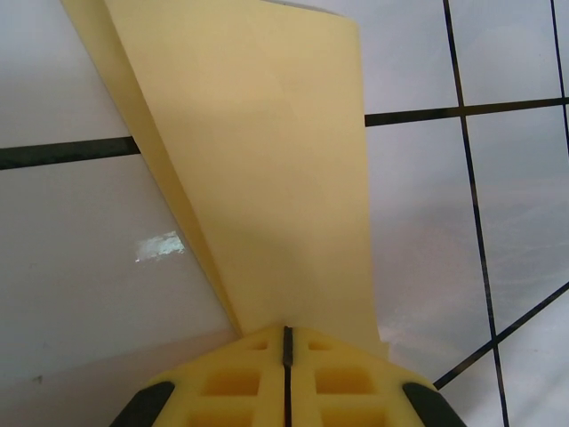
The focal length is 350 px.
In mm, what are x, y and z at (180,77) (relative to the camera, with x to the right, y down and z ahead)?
(-23, -31, 80)

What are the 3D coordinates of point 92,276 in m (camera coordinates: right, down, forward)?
(-0.040, 0.013, 0.073)

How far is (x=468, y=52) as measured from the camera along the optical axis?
146 millimetres

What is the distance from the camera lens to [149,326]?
0.258ft

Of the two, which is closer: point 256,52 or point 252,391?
point 252,391

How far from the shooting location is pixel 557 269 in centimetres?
18.6

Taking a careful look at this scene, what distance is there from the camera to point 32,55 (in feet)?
0.223

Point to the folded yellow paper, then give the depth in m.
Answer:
(267, 160), 0.092 m

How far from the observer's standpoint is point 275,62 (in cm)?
9.3

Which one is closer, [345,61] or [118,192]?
[118,192]

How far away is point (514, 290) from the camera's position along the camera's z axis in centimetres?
16.2

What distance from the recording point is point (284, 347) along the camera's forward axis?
0.254 feet

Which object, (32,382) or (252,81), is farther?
(252,81)

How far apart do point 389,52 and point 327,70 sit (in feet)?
0.108

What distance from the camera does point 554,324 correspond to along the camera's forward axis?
0.597ft

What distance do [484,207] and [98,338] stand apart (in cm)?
15.0

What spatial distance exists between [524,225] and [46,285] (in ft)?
0.627

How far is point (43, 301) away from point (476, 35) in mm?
181
